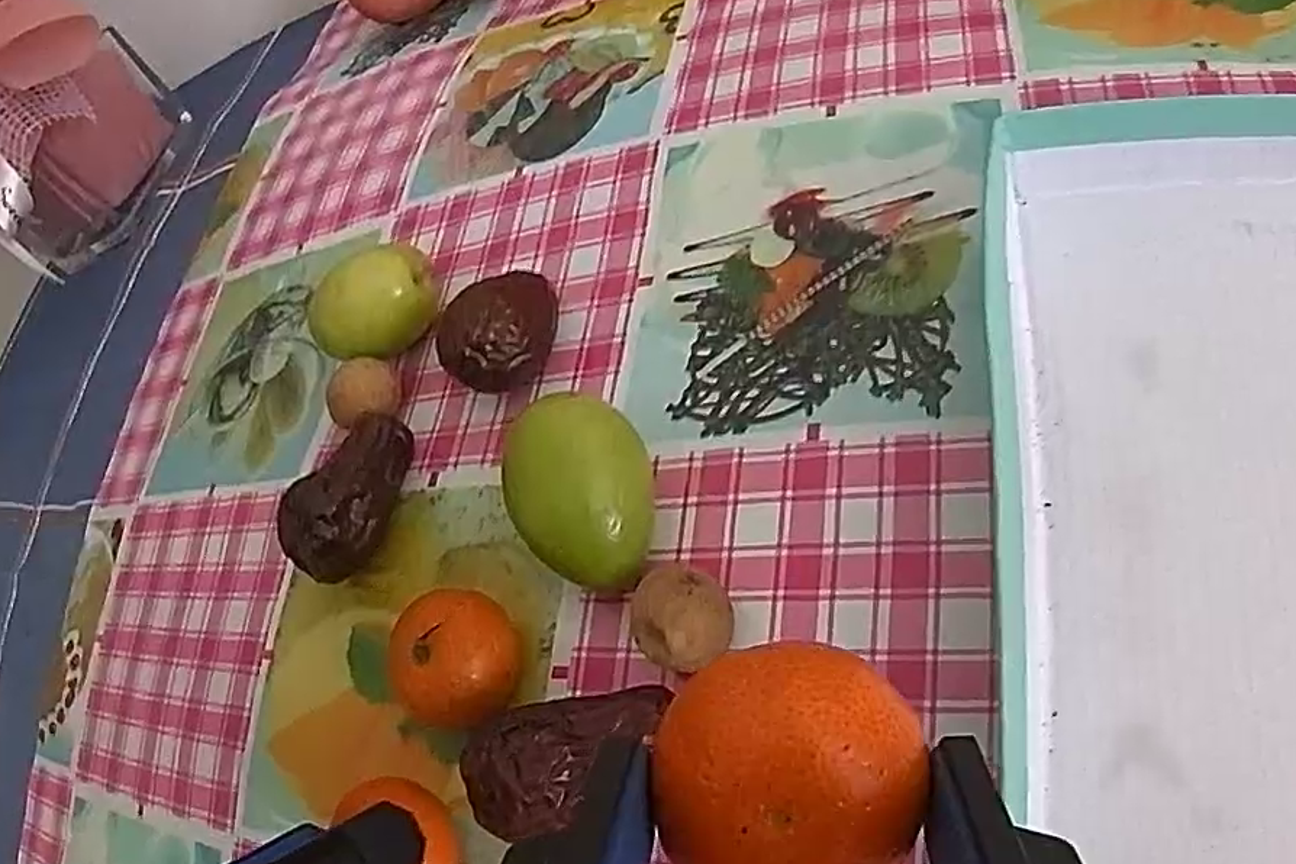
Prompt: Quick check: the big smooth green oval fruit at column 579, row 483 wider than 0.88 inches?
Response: Yes.

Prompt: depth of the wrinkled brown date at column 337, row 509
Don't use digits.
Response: Nine inches.

